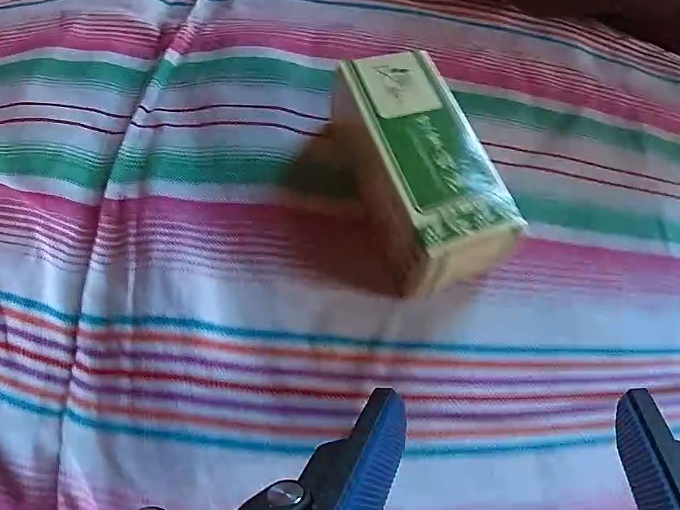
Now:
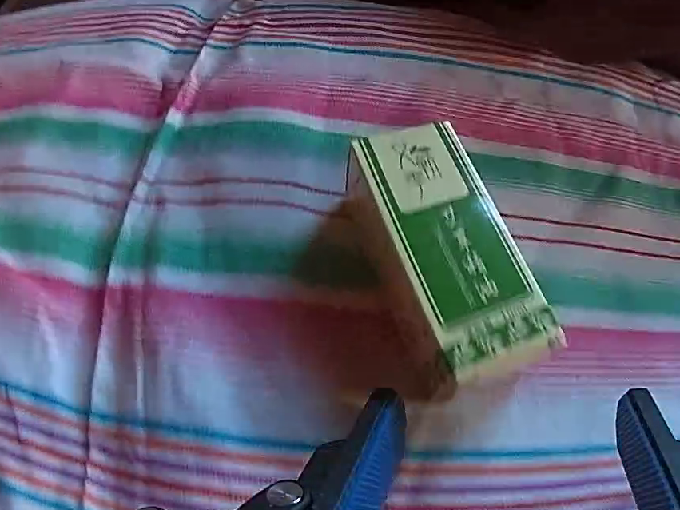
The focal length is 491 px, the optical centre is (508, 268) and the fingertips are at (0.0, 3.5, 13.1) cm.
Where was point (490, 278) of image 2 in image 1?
[459, 173]
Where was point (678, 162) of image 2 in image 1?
[636, 108]
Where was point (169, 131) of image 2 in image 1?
[166, 68]
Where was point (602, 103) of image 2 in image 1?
[565, 54]
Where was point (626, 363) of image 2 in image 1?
[587, 274]
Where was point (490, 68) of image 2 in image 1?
[461, 20]
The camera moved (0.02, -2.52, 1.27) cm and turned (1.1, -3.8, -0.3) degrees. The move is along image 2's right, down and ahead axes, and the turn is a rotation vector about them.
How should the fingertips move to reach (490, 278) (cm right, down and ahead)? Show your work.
Same point in image 1: (459, 173)
Lens distortion: small
With the camera's turn undone = (459, 173) rotated by (-1.1, 3.8, 0.3) degrees = (492, 183)
Disparity in y = 183 - 278 = -95 px
Pixels from centre = 183 - 268 = -85 px
Depth = (focal length * move down - pixels from centre * move ahead) / disparity = (491 * (-2.52) - (-85) * 1.27) / (-95) = (-1237.32 - (-107.95)) / (-95) = -1129.37 / (-95) = 11.9 cm
Right of the camera = (x - centre x) * depth / focal length = (490 - 508) * 11.9 / 491 = -0.4 cm
Down from the camera = (y - centre y) * depth / focal length = (278 - 268) * 11.9 / 491 = 0.2 cm
Offset = (right, down, depth) - fingertips = (-0.4, 0.2, 11.9) - (0.0, 3.5, 13.1) = (-0.4, -3.3, -1.2) cm
Would the fingertips close on that exact spot? no
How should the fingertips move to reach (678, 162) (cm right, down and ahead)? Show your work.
Same point in image 1: (636, 108)
Lens distortion: too large to triangulate
Depth ≈ 20.4 cm
Right of the camera ≈ 7.5 cm
Down from the camera ≈ -4.7 cm
Offset = (right, down, depth) - fingertips = (7.5, -4.7, 20.4) - (0.0, 3.5, 13.1) = (7.5, -8.2, 7.3) cm
Would the fingertips close on that exact spot? no
